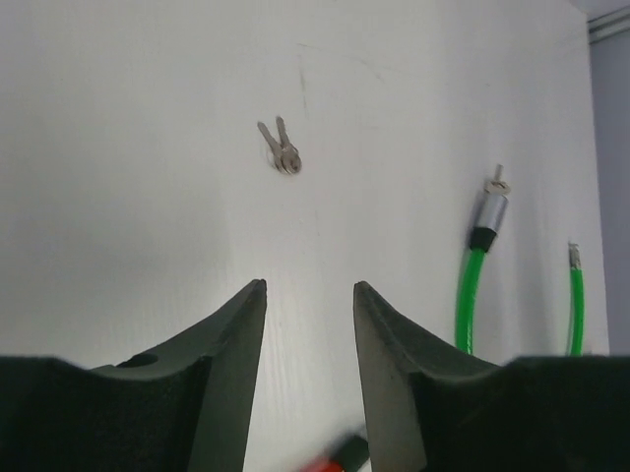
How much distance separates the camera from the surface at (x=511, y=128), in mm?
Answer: about 409 mm
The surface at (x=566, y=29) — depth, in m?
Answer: about 0.52 m
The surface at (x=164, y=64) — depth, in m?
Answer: about 0.18 m
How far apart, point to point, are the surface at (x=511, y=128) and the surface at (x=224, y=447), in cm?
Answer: about 43 cm
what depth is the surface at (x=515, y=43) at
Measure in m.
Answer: about 0.42 m
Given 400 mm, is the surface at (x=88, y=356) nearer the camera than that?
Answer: yes
